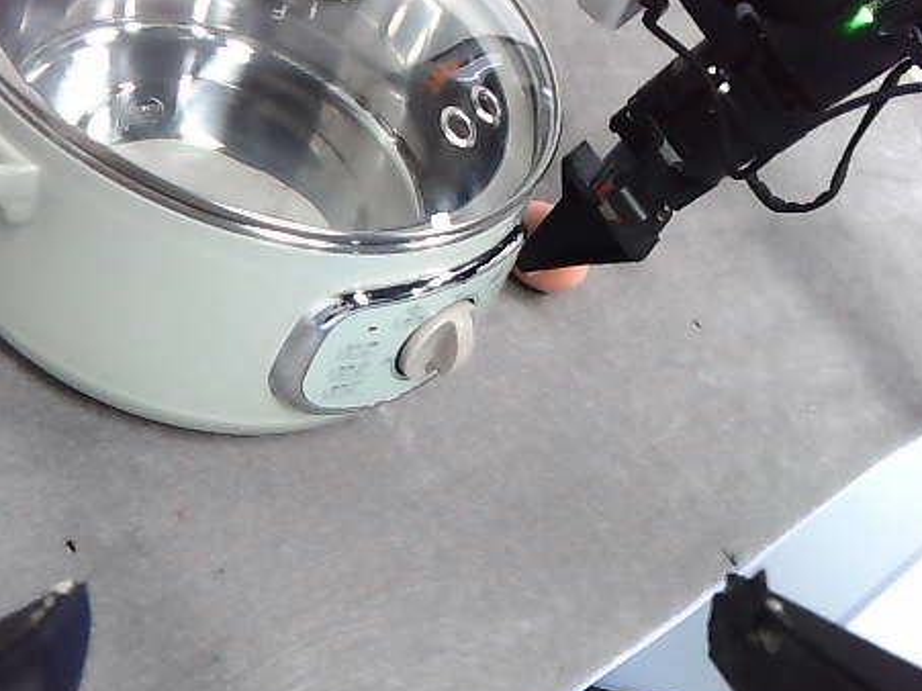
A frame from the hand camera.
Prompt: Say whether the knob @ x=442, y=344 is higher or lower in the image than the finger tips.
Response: Higher

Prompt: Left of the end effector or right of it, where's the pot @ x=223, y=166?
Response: left

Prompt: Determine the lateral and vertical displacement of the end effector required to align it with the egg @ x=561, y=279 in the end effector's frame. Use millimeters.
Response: right: 88; down: 36

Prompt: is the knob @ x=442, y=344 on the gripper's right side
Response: Yes

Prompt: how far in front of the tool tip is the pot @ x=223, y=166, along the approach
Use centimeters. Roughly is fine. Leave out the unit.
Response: 38

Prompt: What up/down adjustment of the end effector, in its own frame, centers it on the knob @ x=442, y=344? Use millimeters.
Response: down: 26

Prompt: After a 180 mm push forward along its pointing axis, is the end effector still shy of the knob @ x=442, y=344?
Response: Yes

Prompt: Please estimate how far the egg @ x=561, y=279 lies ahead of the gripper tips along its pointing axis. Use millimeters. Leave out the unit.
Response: 406

